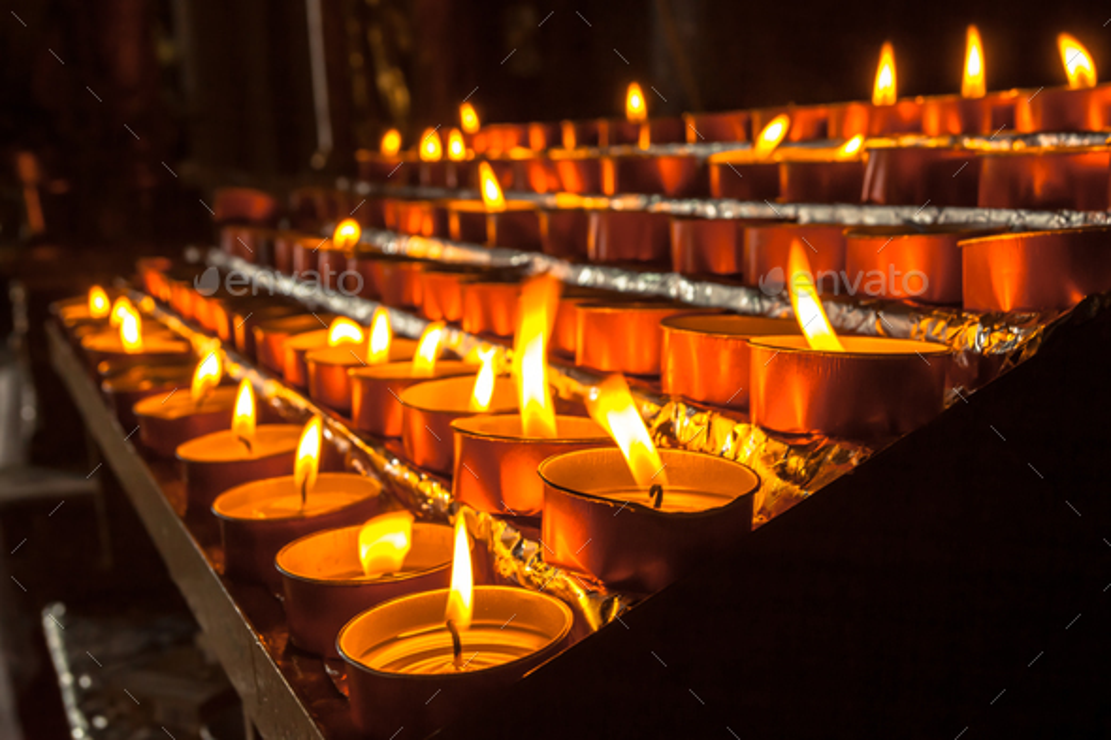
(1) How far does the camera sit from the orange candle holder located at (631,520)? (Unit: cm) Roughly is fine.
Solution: About 40 cm from the camera.
